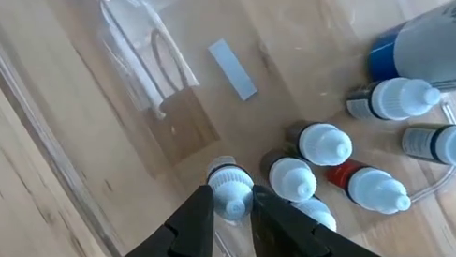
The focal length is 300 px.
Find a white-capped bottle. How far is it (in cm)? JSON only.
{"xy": [450, 144], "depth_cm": 13.5}
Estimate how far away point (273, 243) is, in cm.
7.9
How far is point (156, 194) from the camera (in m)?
0.167
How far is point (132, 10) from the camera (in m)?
0.157
